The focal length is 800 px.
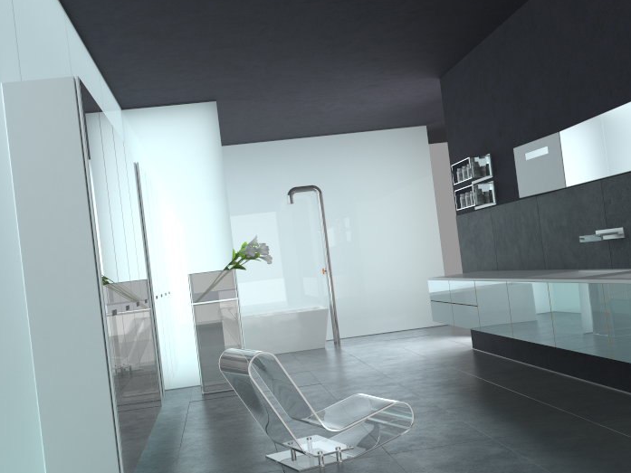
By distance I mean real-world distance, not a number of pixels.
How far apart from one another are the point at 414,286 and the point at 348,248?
4.65 ft

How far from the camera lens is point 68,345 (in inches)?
165

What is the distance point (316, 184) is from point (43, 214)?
10.8 m

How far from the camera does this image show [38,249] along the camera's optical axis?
420 centimetres

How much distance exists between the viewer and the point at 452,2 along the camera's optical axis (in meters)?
7.81

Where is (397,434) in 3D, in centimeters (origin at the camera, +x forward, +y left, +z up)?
(593, -61, -147)

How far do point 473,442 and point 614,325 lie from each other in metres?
1.30

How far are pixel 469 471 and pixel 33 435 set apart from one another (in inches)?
105

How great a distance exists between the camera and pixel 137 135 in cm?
1070

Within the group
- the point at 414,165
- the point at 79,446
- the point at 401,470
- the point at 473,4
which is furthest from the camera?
the point at 414,165

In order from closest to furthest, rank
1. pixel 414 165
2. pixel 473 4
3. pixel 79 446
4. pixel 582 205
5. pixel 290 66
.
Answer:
pixel 79 446, pixel 582 205, pixel 473 4, pixel 290 66, pixel 414 165

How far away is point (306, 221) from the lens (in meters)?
14.8

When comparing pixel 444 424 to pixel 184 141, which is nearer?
pixel 444 424

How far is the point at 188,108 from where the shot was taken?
1080cm

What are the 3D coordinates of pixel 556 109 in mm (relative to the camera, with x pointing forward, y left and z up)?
(7699, -2298, 1209)

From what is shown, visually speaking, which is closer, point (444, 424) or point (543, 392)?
point (444, 424)

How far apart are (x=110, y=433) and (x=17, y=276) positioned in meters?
0.95

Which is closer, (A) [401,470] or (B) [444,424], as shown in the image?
(A) [401,470]

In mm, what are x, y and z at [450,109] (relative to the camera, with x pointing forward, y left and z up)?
(10919, -1827, 1716)

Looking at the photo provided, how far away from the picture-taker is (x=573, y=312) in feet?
20.0

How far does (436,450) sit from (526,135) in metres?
4.02

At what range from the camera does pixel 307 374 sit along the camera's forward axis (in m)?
10.5

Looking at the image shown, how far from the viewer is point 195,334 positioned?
9.88 meters
